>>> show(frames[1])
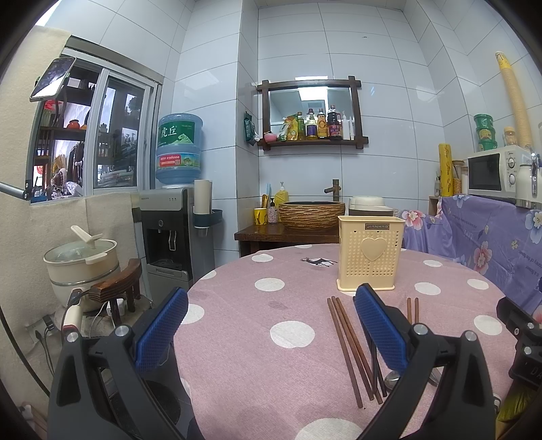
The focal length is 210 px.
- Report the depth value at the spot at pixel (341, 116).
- About 1205 mm.
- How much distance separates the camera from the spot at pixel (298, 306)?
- About 368 mm.
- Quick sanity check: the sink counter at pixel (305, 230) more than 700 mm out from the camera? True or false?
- True.
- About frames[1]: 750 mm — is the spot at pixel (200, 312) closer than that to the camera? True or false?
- True.
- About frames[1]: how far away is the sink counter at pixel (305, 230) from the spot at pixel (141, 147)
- About 1067 mm.
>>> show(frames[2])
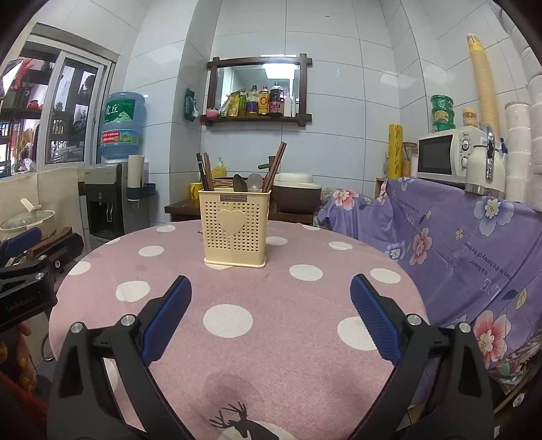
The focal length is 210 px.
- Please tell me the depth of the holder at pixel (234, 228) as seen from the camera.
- About 405 mm.
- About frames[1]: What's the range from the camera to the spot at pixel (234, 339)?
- About 273 mm.
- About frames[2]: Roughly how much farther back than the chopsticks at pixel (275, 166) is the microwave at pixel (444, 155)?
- About 244 mm.
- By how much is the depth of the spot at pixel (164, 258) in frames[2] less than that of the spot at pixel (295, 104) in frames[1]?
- 917 mm.
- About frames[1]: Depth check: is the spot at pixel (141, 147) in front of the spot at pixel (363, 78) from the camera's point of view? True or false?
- True.
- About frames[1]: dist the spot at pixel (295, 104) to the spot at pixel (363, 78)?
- About 588 mm.
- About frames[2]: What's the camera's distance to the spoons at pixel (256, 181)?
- About 444 mm.
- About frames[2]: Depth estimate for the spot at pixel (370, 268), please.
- About 423 mm.
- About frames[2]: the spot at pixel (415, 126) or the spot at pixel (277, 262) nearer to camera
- The spot at pixel (277, 262).
